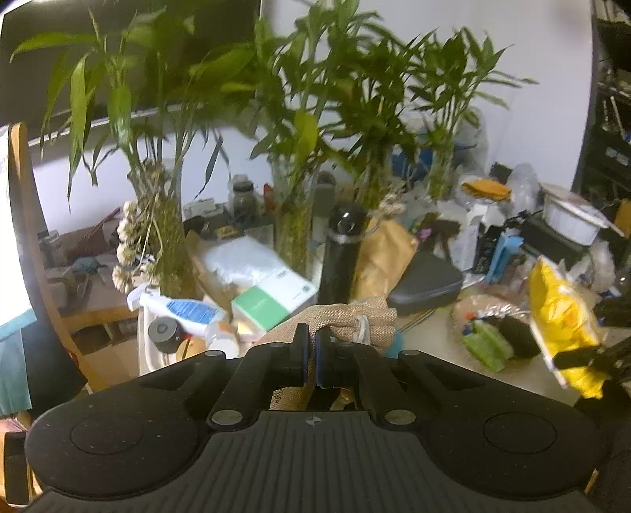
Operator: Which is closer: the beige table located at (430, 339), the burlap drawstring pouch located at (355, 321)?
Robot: The burlap drawstring pouch
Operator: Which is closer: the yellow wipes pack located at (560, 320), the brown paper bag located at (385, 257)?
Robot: The yellow wipes pack
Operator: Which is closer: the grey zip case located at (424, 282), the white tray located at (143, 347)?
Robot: The white tray
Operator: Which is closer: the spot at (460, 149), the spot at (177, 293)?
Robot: The spot at (177, 293)
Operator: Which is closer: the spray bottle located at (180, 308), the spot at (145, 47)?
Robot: The spot at (145, 47)
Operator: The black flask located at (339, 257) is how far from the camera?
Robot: Approx. 19.8 inches
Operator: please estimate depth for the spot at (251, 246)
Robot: Approx. 25.0 inches
